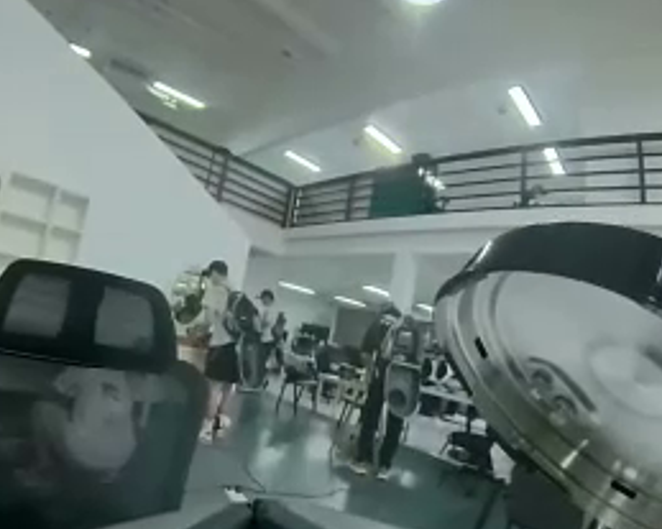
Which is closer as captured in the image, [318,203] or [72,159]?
[72,159]

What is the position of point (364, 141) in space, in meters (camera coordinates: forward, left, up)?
(7.218, -0.648, 2.274)

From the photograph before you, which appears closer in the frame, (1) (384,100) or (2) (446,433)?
(2) (446,433)

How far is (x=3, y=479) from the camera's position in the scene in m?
0.451

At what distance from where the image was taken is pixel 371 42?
613.2cm

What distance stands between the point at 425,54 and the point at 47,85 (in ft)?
17.266

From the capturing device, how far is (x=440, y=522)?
265.4 centimetres

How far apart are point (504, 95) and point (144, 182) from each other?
18.213 feet

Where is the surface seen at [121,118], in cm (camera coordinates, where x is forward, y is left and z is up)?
(341.8, 202.2, 151.5)

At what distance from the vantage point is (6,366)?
0.496 metres

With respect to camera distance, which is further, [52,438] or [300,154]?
[300,154]

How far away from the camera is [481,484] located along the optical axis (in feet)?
12.572

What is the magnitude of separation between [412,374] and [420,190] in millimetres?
3038

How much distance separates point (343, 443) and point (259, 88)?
6.365 metres

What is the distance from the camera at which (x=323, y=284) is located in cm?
657.4

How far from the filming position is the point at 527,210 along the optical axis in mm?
4372

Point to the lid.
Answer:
(637, 397)

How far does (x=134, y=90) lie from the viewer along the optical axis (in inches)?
262.41
